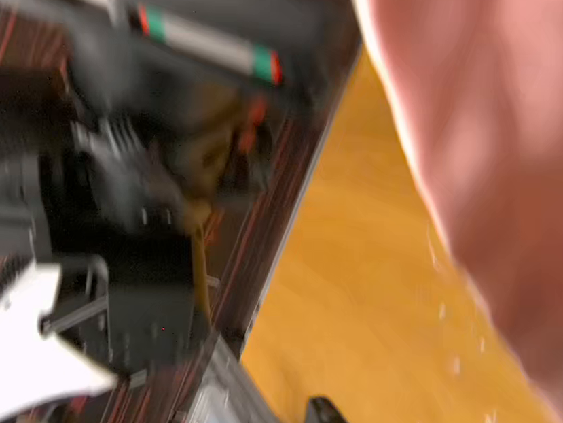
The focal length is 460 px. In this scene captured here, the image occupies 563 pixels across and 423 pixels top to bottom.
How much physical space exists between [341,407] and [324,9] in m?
0.535

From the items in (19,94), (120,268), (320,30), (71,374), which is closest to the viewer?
(320,30)

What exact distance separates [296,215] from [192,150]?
604mm

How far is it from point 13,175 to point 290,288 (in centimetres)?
56.6

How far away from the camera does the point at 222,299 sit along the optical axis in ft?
2.561

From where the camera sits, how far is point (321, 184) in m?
0.693

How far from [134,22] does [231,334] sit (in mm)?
749

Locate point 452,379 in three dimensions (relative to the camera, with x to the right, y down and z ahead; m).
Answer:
(0.141, 0.135, 0.457)

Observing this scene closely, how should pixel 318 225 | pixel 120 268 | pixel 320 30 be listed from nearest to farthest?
pixel 320 30 < pixel 120 268 < pixel 318 225

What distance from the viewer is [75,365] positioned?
0.203 metres

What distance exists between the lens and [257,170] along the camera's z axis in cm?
17.7

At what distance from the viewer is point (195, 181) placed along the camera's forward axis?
147 millimetres

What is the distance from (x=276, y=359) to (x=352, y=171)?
26.4 centimetres

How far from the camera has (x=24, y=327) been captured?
0.196 metres

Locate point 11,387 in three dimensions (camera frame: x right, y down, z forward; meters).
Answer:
(-0.134, 0.082, 0.212)

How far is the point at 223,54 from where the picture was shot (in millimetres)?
79

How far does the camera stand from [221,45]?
78mm

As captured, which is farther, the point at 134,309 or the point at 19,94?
the point at 134,309

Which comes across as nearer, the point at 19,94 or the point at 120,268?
the point at 19,94

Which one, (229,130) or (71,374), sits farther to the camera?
(71,374)

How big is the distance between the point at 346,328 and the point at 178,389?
363mm

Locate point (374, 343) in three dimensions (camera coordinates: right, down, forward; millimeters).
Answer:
(91, 129, 536)

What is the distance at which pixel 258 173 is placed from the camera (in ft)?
0.584
